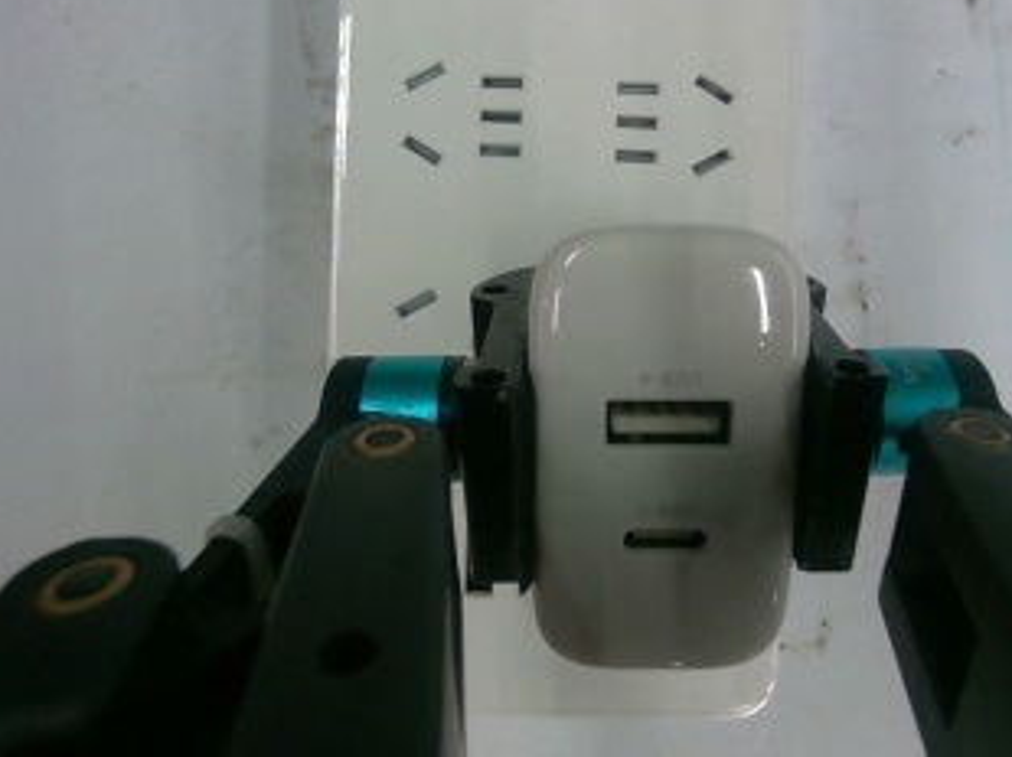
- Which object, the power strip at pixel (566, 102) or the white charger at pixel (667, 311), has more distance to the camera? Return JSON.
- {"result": "power strip"}
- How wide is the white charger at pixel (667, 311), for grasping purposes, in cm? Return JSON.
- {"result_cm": 3.3}
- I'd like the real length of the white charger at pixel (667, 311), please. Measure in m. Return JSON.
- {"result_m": 0.059}
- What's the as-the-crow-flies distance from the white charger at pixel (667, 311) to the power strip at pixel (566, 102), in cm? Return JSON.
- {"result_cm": 6.1}
